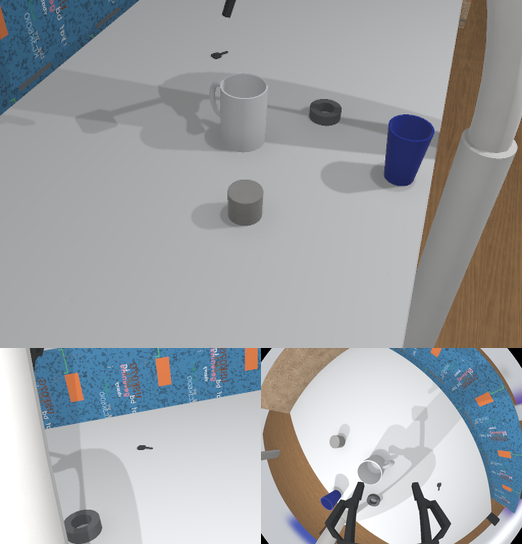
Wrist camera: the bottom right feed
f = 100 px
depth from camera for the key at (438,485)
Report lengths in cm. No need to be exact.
35 centimeters
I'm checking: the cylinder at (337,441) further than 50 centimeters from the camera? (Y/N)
N
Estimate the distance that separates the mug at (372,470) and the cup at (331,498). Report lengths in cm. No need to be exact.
22 centimeters
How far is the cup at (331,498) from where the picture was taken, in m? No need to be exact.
0.30 meters
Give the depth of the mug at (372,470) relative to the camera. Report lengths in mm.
357 millimeters
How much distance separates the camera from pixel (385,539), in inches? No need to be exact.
15 inches
